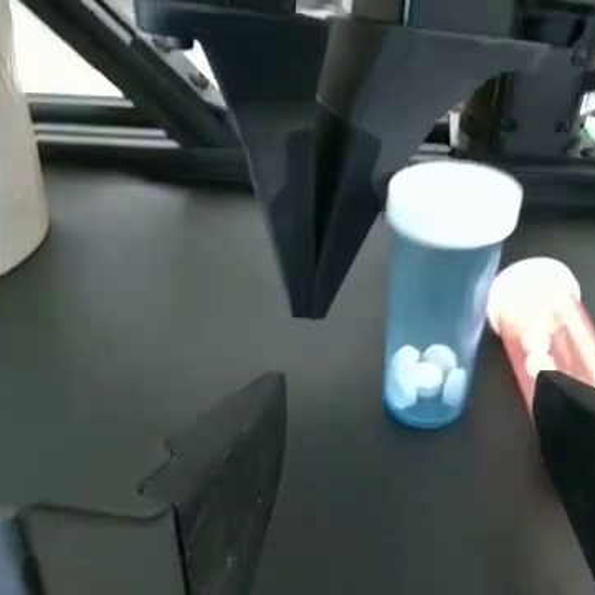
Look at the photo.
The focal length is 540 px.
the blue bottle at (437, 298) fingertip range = 0.8 in
